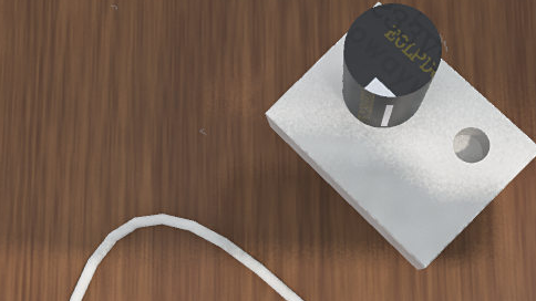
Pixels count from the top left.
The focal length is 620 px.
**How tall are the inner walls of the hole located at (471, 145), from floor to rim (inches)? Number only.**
0.4

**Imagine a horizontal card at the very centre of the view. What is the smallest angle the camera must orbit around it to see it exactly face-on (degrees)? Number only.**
14

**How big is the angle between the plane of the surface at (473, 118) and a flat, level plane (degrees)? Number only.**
0

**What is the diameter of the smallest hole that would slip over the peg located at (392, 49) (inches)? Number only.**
1.0

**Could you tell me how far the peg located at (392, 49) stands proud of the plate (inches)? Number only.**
1.3

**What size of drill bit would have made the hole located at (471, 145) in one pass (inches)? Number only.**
0.4

